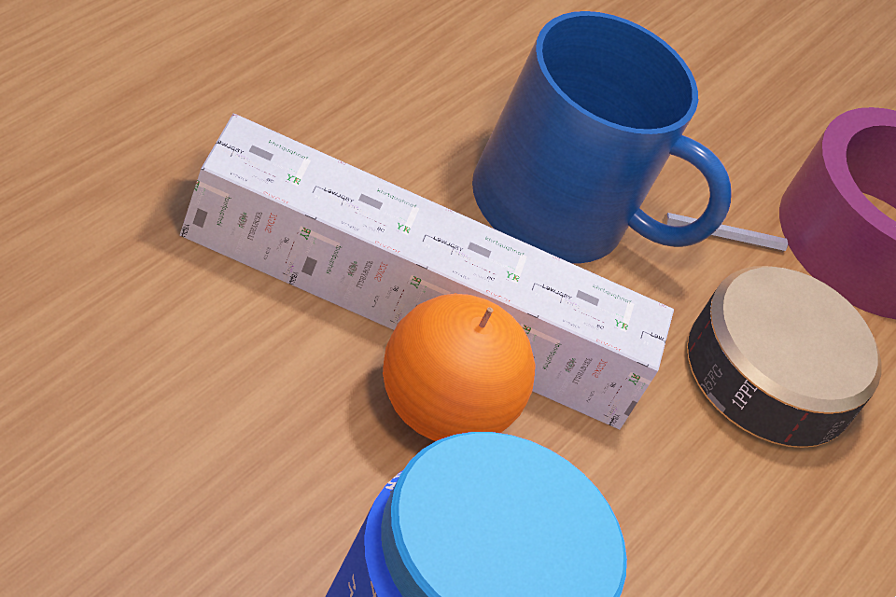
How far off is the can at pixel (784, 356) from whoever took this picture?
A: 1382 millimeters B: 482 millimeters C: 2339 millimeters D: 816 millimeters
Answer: D
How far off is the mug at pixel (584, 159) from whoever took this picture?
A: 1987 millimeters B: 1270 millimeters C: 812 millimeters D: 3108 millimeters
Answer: C
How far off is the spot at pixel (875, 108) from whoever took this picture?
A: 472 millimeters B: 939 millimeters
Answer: B
